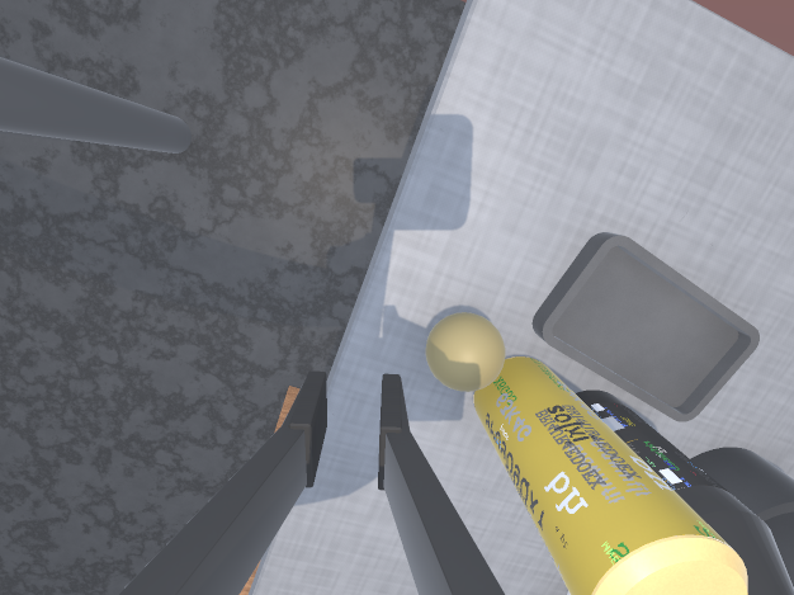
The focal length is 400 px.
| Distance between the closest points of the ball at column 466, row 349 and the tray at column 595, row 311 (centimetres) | 2.7 cm |
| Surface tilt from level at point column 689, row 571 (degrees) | 0 degrees |
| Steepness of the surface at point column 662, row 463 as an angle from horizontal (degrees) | 90 degrees |
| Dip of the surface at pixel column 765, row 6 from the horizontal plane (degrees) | 90 degrees |
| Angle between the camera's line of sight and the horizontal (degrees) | 72 degrees |
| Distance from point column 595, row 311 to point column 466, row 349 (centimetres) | 9.4 cm |
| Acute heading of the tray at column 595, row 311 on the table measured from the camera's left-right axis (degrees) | 32 degrees |
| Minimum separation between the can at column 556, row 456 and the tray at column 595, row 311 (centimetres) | 1.2 cm |
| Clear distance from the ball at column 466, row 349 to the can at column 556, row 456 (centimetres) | 0.8 cm |
